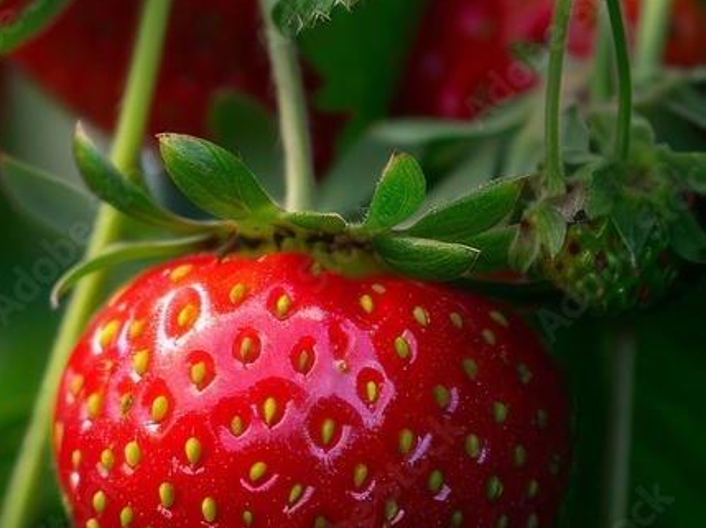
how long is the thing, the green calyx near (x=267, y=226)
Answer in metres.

0.035 m.

